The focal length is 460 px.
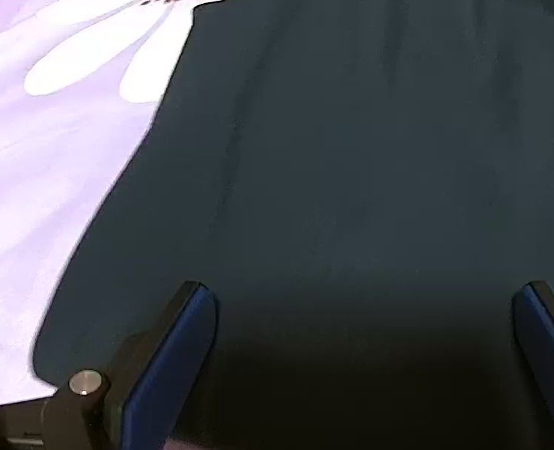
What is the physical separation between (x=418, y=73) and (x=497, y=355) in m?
0.108

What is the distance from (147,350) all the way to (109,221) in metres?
0.069

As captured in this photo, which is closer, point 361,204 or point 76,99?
point 361,204

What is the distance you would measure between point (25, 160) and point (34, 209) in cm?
3.2

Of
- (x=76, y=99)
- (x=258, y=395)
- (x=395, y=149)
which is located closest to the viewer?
(x=258, y=395)

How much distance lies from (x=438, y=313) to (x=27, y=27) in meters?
0.307

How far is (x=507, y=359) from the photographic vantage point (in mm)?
107

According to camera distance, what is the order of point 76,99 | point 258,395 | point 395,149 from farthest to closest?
point 76,99 > point 395,149 > point 258,395

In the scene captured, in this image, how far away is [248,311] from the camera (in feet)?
0.412

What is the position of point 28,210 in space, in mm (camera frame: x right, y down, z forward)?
(-110, -3, 181)

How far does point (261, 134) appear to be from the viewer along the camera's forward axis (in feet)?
0.506

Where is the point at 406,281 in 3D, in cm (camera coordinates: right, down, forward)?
(3.5, 1.6, 12.3)

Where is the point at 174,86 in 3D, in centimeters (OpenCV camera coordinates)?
(-4.3, -5.4, 17.7)

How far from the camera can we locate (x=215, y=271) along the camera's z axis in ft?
0.435

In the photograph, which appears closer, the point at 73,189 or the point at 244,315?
the point at 244,315

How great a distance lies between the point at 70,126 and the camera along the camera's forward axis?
0.204 meters

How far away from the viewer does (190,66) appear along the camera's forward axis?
0.596ft

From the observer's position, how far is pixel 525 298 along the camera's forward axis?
101mm

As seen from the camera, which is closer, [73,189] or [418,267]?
[418,267]

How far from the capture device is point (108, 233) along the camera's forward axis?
0.480 feet

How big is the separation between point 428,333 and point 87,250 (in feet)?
0.355

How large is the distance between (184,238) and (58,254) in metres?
0.065

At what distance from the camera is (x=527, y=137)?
14.4 centimetres
